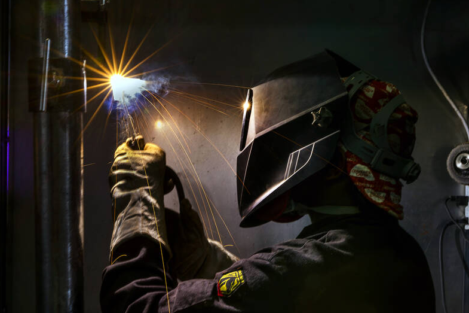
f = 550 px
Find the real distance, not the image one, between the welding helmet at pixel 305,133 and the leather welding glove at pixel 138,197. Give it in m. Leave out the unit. 0.325
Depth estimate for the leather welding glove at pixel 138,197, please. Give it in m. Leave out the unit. 1.014
